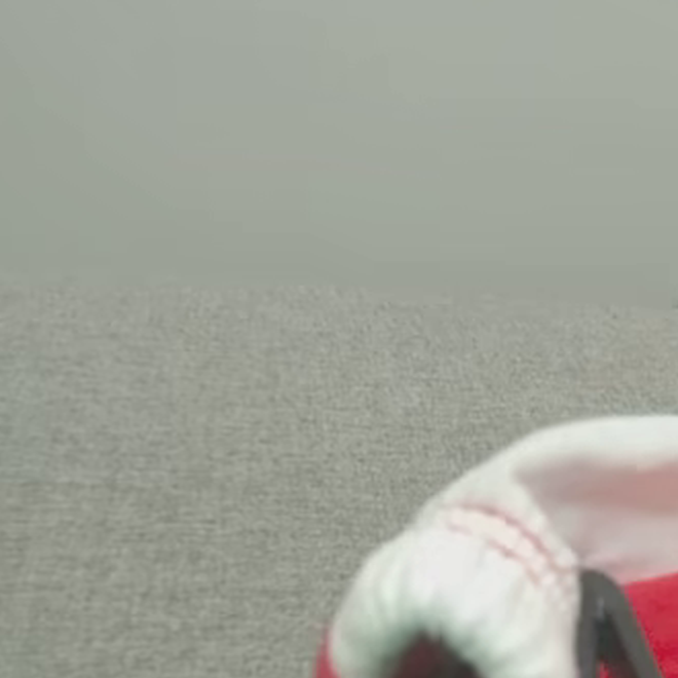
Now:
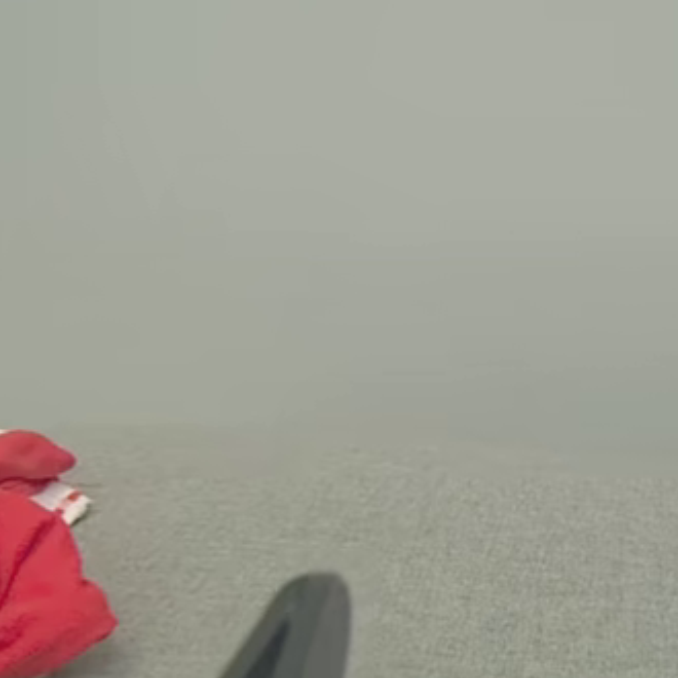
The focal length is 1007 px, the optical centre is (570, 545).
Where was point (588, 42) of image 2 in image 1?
out of view
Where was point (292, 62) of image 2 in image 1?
out of view
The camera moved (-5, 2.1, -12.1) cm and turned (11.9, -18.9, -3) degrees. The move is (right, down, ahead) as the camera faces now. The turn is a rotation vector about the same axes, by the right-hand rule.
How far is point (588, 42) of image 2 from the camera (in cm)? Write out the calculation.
Same point in image 1: out of view, so can't triangulate
Depth ≈ 59.6 cm
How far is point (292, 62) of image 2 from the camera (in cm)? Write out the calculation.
Same point in image 1: out of view, so can't triangulate
Depth ≈ 62.2 cm
